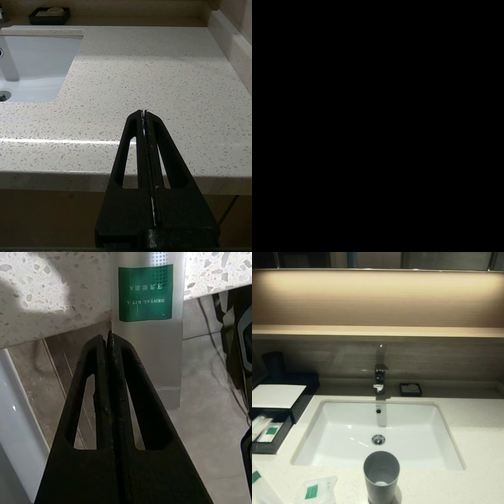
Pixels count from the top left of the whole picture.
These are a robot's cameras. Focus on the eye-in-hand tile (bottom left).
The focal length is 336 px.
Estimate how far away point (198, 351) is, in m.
1.109
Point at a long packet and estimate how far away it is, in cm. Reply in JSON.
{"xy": [148, 284], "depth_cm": 16.7}
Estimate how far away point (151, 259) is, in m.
0.163
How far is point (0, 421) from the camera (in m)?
0.534
